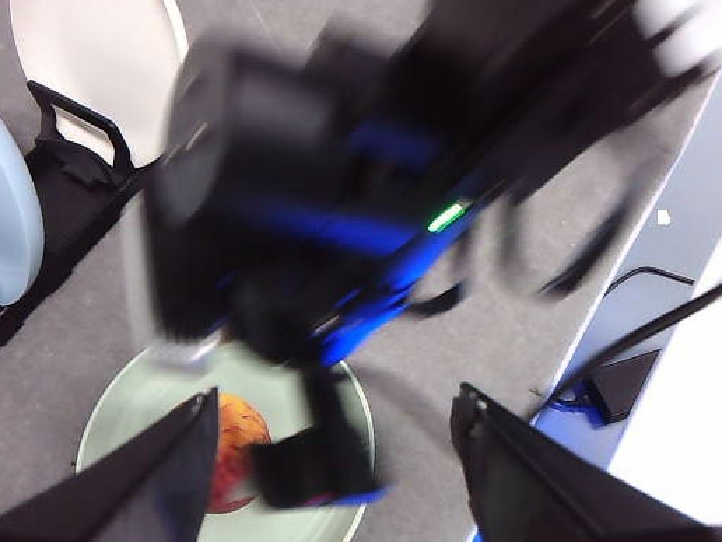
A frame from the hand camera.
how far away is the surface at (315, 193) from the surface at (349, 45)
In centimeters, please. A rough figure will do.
5 centimeters
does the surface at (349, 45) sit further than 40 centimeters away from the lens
No
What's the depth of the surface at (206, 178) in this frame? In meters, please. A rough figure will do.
0.18 meters
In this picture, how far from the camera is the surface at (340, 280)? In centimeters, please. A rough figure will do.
21 centimeters
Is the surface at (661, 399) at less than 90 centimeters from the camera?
Yes
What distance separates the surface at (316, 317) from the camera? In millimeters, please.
224 millimeters
